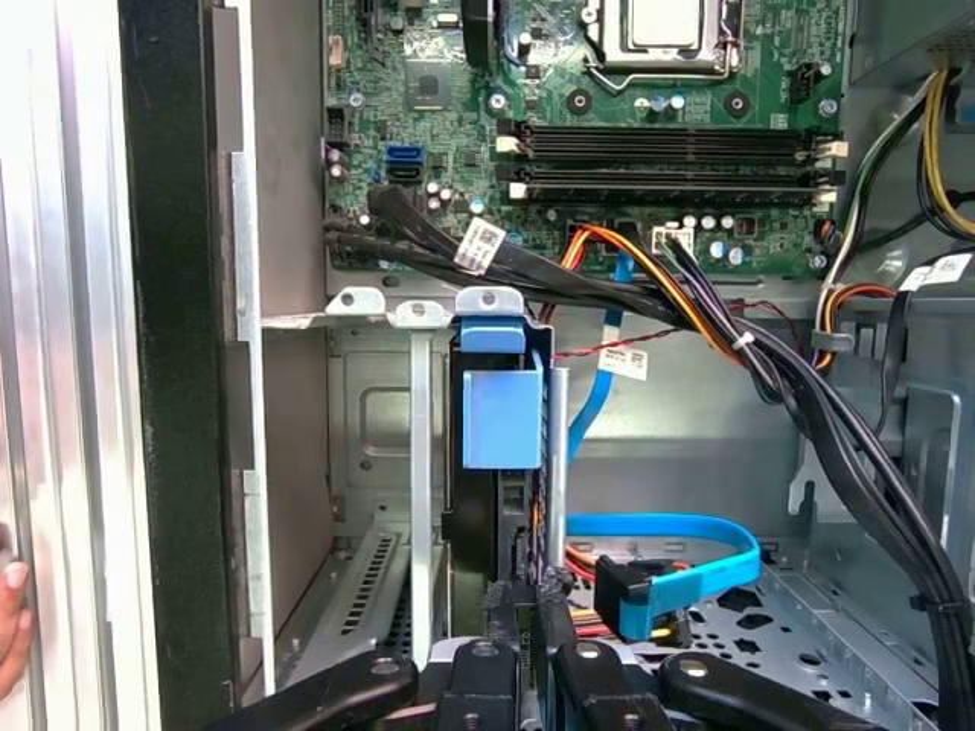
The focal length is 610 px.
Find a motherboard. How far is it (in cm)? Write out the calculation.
Pixel: (658, 118)
Edges: (325, 138), (840, 138)
Apparent size = 840 − 325 = 515 px
True size ≈ 23.5 cm
Depth = focal length × true size ÷ apparent size = 610 × 23.5 ÷ 515 = 27.8 cm
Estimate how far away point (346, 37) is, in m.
0.28
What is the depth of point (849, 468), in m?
0.20
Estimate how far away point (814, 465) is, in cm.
25.9
